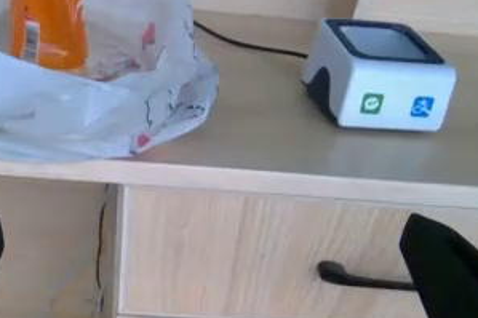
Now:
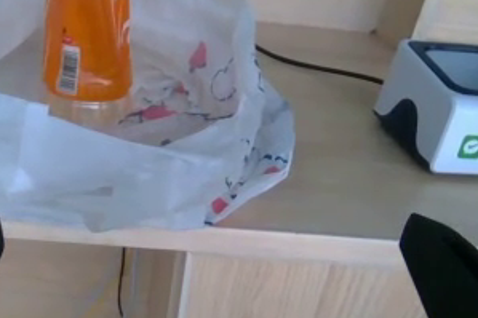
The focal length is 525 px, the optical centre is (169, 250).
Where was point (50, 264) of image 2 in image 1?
[32, 241]
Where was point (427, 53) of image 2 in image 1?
[340, 27]
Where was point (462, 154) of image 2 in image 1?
[364, 109]
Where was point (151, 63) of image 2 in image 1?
[111, 43]
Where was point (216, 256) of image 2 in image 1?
[148, 188]
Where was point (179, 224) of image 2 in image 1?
[108, 152]
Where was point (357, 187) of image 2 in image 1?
[273, 137]
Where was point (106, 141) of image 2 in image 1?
[35, 68]
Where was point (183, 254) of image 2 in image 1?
[121, 188]
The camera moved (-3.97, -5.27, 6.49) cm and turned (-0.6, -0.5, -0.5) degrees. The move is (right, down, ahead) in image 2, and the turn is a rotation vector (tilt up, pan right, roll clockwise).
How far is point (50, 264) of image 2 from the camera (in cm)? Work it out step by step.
In image 1: (32, 241)
Lens distortion: small
Without the rotation = (32, 241) rotated by (0.6, 0.5, 0.5) degrees = (37, 234)
Parallax in y = 234 - 264 = -30 px
Pixels from centre = 234 - 250 = -16 px
Depth = (focal length · move down - pixels from centre · move ahead) / parallax = (525 · (-5.27) - (-16) · 6.49) / (-30) = (-2766.75 - (-103.84)) / (-30) = -2662.91 / (-30) = 88.8 cm
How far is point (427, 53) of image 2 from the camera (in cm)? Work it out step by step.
In image 1: (340, 27)
Lens distortion: small
Without the rotation = (340, 27) rotated by (0.6, 0.5, 0.5) degrees = (348, 21)
Parallax in x = 348 - 427 = -79 px
Pixels from centre = 348 - 169 = 179 px
Depth = (focal length · move right - pixels from centre · move ahead) / parallax = (525 · (-3.97) - 179 · 6.49) / (-79) = (-2084.25 - 1161.71) / (-79) = -3245.96 / (-79) = 41.1 cm
